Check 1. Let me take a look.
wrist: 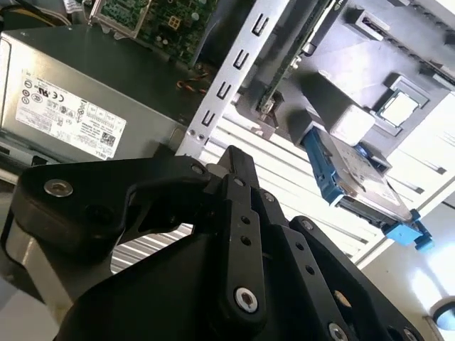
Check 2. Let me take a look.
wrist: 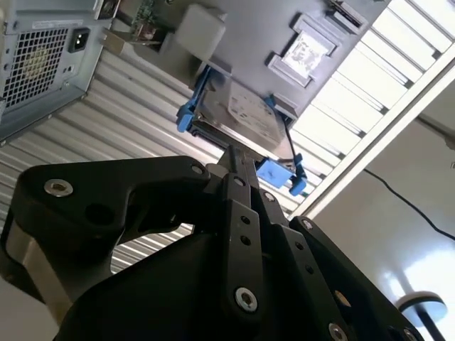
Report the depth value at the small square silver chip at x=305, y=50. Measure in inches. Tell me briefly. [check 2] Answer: Approximately 12.2 inches.
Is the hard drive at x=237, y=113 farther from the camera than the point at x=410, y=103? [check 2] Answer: No.
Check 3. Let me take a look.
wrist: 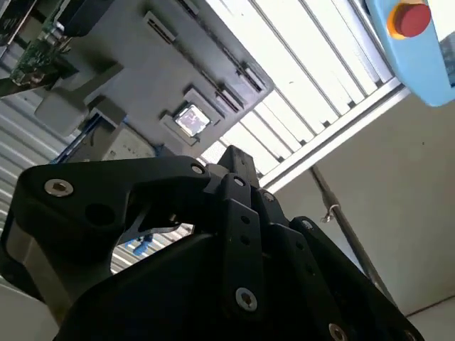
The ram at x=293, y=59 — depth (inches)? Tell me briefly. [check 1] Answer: About 10.1 inches.
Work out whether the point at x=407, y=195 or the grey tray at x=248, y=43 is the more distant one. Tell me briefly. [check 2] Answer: Probably the point at x=407, y=195.
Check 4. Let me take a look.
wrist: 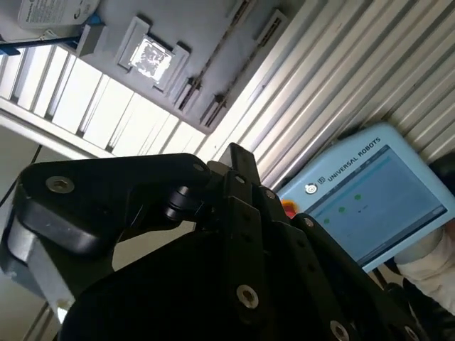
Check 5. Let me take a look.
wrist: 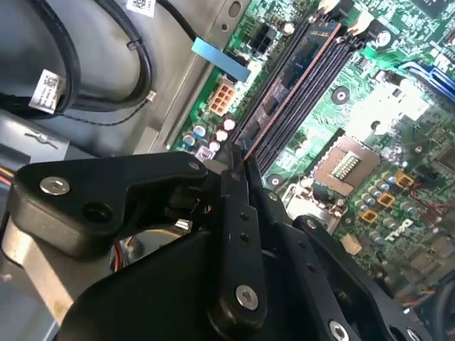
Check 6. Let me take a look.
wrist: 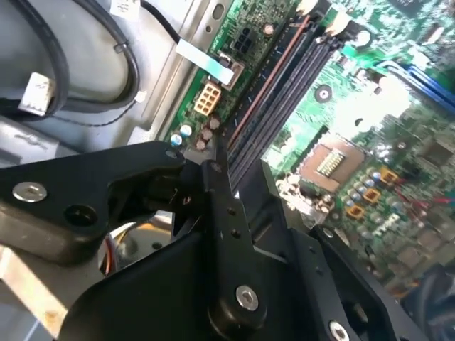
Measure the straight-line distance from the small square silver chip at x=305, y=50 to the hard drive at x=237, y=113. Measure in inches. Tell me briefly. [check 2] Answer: Roughly 4.9 inches in a straight line.
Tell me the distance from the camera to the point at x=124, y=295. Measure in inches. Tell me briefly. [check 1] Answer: 2.3 inches or so.
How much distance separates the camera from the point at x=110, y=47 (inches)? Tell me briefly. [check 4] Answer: 11.8 inches, roughly.
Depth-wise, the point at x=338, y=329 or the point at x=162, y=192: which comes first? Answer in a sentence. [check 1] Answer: The point at x=338, y=329 is closer.
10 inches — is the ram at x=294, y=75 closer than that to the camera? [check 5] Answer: Yes.
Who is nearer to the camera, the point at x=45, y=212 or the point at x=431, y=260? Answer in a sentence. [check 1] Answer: The point at x=45, y=212 is nearer.
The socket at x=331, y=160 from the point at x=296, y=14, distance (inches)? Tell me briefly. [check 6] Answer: approx 4.2 inches
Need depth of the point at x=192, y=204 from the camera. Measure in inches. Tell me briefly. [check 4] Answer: Maybe 4.2 inches.
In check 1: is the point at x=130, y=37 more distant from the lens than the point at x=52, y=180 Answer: Yes.
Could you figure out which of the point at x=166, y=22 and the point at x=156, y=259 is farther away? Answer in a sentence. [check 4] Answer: I'd go with the point at x=166, y=22.
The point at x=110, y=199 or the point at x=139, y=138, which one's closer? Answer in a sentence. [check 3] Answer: The point at x=110, y=199 sits closer.
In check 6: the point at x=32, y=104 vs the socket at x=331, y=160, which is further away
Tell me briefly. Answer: The socket at x=331, y=160, I'd say.
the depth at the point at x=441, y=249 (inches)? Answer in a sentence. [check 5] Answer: That's 9.6 inches.
